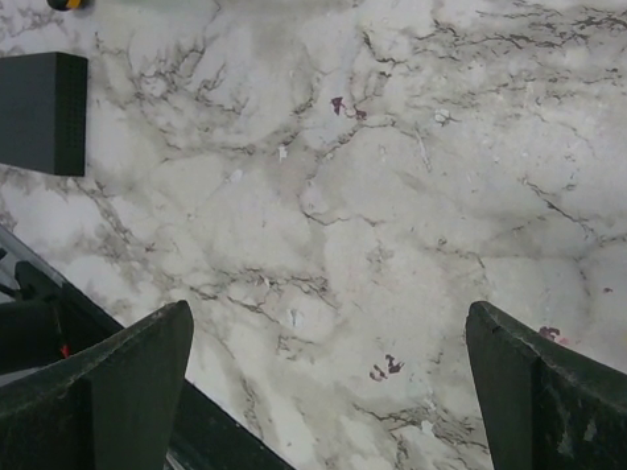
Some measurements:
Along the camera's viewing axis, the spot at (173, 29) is 0.363 metres out.
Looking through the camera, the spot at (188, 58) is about 0.353 metres away.
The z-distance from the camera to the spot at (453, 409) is 0.233 metres.
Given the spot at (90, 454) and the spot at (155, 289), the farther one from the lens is the spot at (155, 289).
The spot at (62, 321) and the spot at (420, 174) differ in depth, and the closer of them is the spot at (420, 174).
